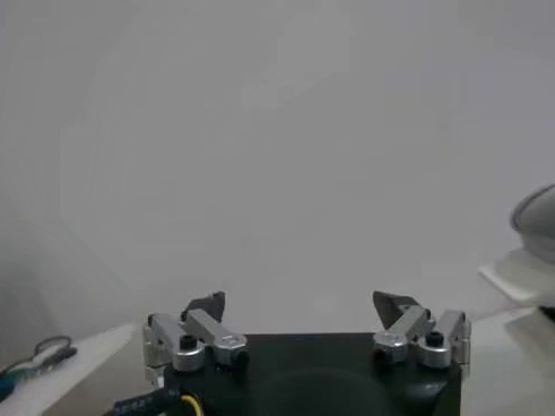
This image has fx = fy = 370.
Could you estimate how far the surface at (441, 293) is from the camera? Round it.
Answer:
Approx. 0.61 meters.
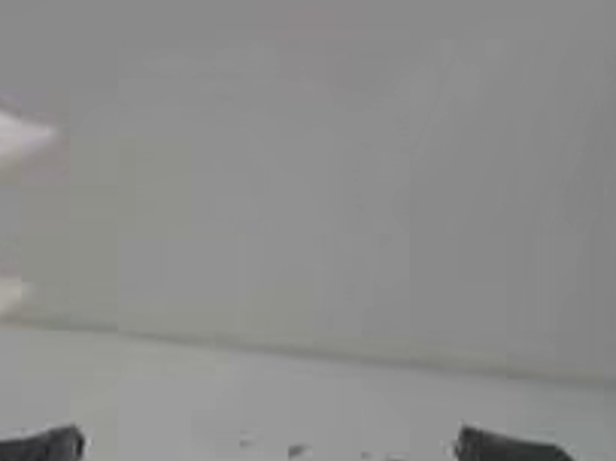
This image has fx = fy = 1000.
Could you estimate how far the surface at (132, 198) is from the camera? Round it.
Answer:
Approx. 0.68 meters.
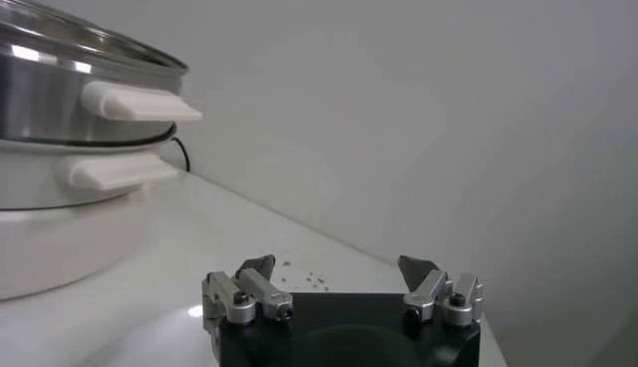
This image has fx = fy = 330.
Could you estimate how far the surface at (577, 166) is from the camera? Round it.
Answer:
Approx. 0.49 meters.
